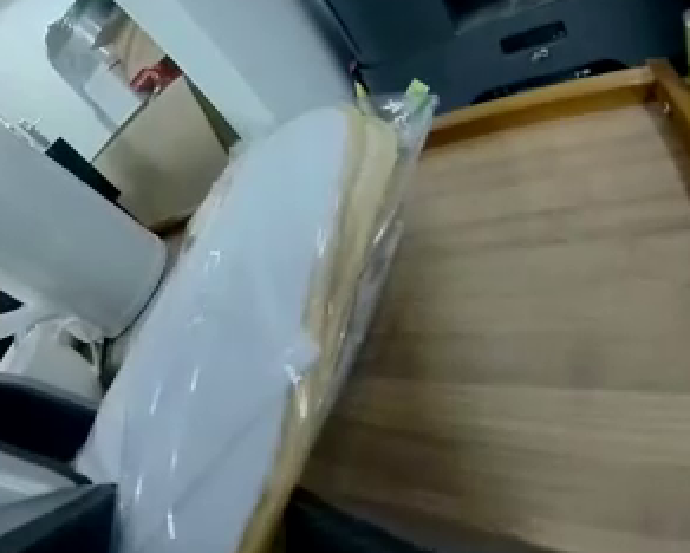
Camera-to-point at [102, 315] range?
29.2 centimetres

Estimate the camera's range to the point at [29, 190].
22.9 centimetres

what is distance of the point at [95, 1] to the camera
121.2 centimetres

